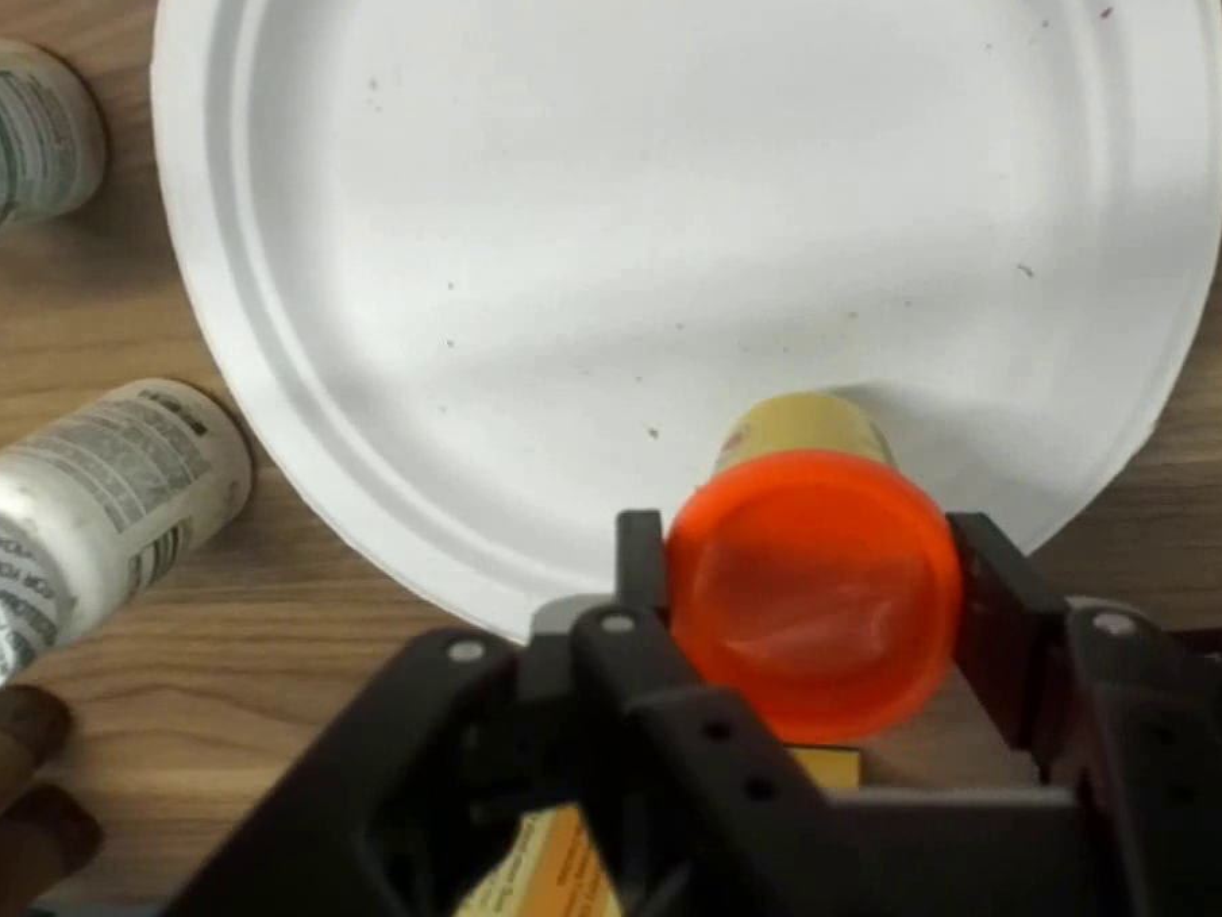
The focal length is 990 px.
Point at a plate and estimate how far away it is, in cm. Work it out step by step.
Pixel: (635, 122)
Edge pixels: (187, 291), (1209, 291)
Apparent size = 1209 − 187 = 1022 px
True size ≈ 21.6 cm
Distance from the camera = focal length × true size / apparent size = 990 × 21.6 / 1022 = 20.9 cm
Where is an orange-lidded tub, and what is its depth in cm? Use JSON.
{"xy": [814, 593], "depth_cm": 15.3}
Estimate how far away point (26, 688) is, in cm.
33.6
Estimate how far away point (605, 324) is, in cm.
23.0
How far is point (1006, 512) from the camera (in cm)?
20.7
